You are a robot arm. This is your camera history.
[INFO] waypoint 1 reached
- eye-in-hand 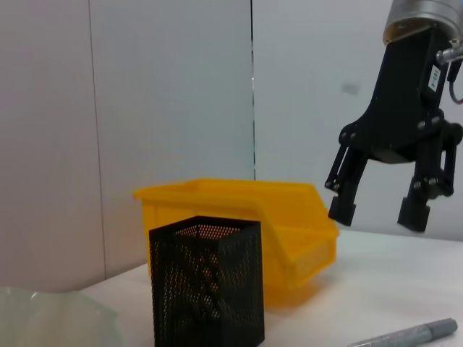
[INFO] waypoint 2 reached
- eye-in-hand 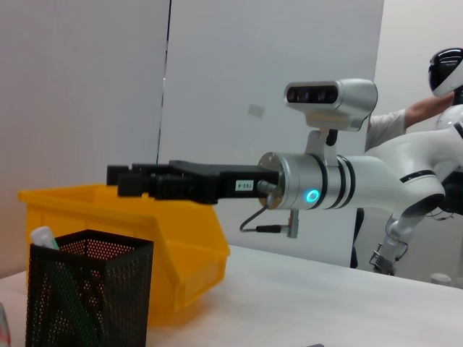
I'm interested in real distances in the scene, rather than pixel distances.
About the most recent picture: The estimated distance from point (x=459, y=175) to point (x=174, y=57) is 143.8 centimeters.
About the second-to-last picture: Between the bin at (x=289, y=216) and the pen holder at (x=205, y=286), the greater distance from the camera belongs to the bin.
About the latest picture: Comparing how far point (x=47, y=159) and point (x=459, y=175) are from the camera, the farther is point (x=459, y=175).
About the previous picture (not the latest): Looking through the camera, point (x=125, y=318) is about 46.3 centimeters away.
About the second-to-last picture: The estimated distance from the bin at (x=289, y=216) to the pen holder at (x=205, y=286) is 25.3 centimeters.
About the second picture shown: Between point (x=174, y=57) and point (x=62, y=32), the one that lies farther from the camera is point (x=174, y=57).
